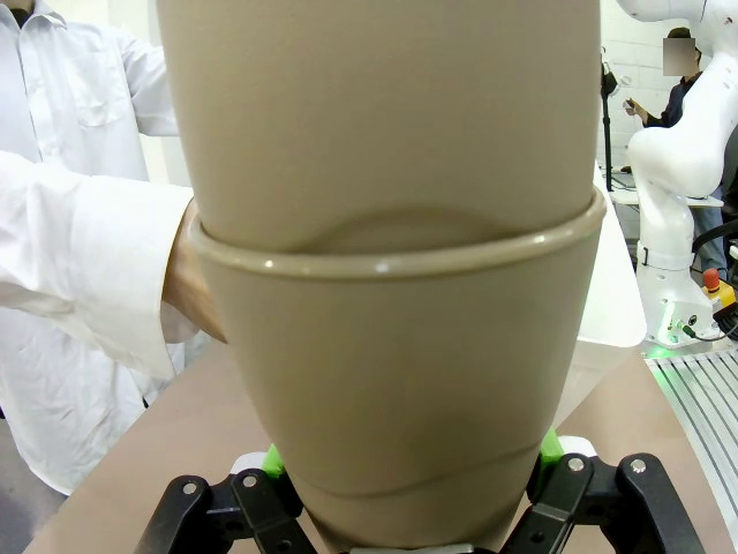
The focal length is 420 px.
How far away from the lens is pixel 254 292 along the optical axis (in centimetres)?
6.5

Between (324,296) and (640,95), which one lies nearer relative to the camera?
(324,296)

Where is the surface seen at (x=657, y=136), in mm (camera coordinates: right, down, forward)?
(478, -244, 544)

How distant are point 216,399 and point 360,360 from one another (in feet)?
1.511

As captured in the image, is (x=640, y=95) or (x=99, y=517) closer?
(x=99, y=517)

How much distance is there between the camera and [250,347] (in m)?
0.073

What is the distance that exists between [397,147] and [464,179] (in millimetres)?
10

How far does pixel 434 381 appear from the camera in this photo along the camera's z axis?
67 mm

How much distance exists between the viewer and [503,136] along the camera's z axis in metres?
0.053

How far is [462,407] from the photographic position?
7.1 cm

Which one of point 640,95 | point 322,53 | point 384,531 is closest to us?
point 322,53

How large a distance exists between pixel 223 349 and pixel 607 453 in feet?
1.684

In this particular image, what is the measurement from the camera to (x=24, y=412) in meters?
0.410

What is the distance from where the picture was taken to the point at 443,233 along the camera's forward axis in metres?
0.059

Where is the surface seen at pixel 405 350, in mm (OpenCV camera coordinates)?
(6, 10, 64)

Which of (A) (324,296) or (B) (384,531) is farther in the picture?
(B) (384,531)

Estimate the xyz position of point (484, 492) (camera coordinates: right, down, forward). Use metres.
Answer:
(0.027, 0.047, 0.085)

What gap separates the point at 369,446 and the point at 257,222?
4.5 centimetres

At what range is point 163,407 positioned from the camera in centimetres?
46.0

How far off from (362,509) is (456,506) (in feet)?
0.070

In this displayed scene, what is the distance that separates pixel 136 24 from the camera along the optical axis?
1491mm

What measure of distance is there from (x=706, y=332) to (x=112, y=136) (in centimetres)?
106.7

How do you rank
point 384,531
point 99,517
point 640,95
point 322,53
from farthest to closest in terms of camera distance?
point 640,95 > point 99,517 > point 384,531 > point 322,53
